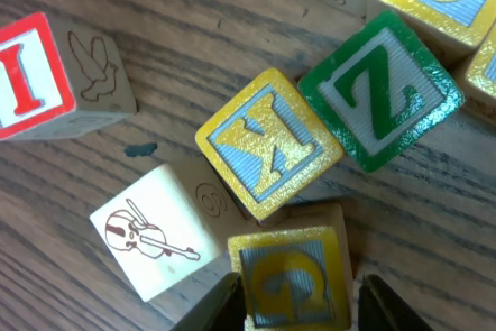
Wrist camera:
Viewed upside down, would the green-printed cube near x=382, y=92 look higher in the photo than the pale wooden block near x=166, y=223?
no

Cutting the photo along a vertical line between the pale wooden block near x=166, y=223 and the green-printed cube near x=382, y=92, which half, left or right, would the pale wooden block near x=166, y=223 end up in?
left

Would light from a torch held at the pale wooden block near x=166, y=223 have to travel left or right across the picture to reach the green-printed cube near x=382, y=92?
right

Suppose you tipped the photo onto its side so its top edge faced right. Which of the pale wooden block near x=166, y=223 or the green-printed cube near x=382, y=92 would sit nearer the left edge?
the pale wooden block

